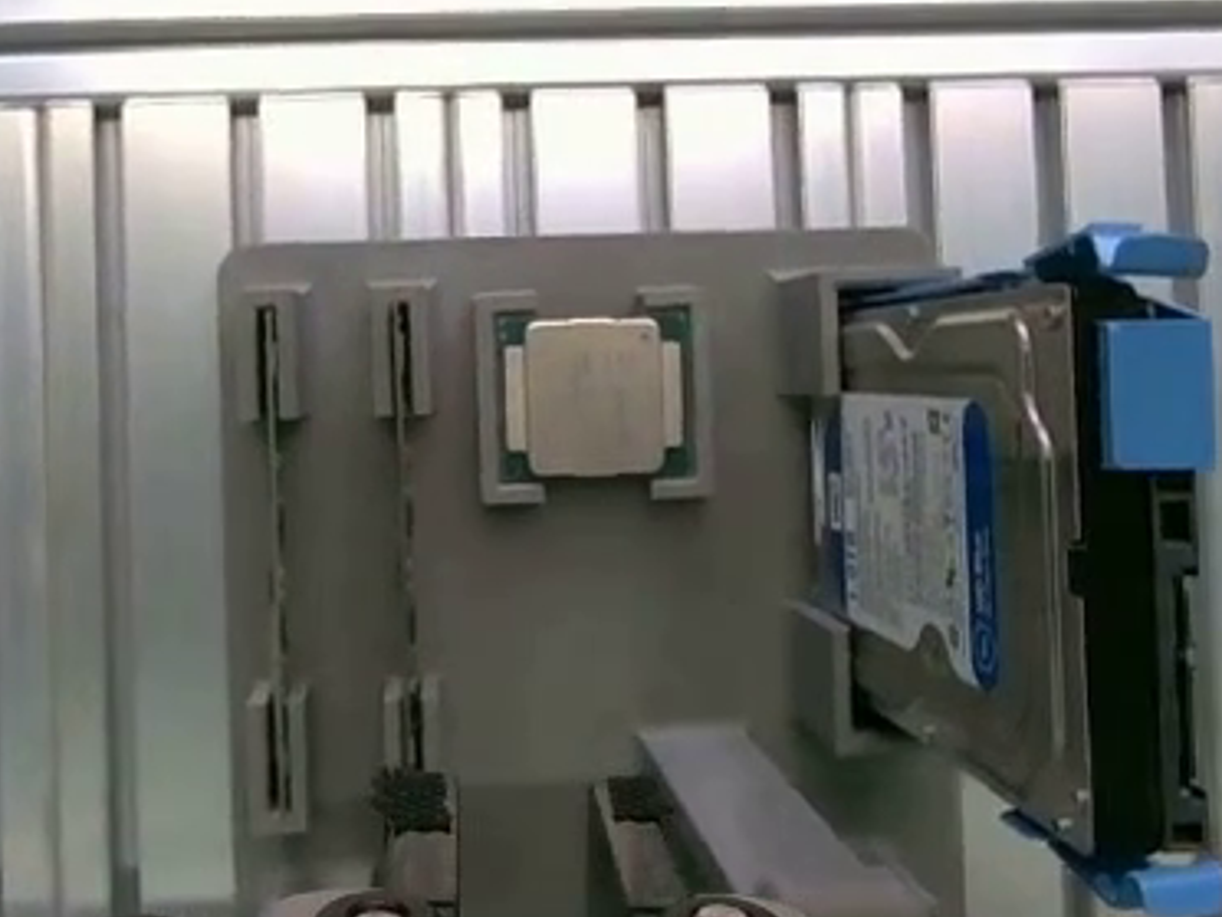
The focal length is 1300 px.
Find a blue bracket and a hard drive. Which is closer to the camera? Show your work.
Blue bracket: pixel (1190, 889), depth ~ 21.4 cm
Hard drive: pixel (1006, 560), depth ~ 24.9 cm
Compare the depths: 21.4 < 24.9
Closer to the camera: blue bracket
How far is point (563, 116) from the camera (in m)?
0.383
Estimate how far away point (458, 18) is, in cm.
38.3
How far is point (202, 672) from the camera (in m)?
0.370
